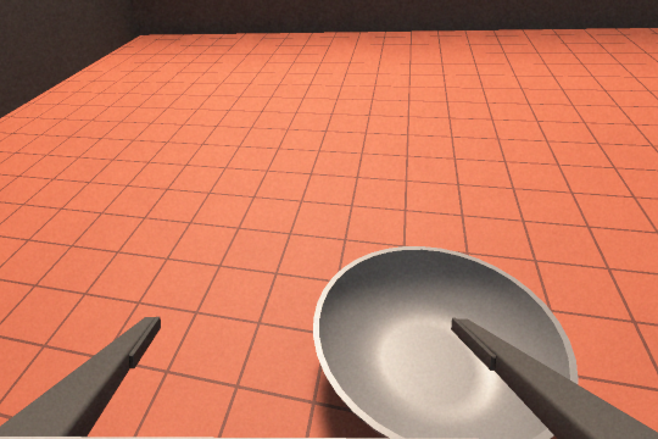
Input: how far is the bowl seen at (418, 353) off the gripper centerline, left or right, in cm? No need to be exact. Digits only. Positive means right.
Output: 7
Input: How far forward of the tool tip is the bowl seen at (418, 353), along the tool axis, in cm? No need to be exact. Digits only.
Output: 8
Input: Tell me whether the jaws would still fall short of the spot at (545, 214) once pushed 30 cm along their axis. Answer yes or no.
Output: No
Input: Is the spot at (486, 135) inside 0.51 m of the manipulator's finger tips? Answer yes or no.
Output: Yes
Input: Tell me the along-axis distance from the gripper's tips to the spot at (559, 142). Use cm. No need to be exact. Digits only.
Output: 27
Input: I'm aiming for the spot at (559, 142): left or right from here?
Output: right
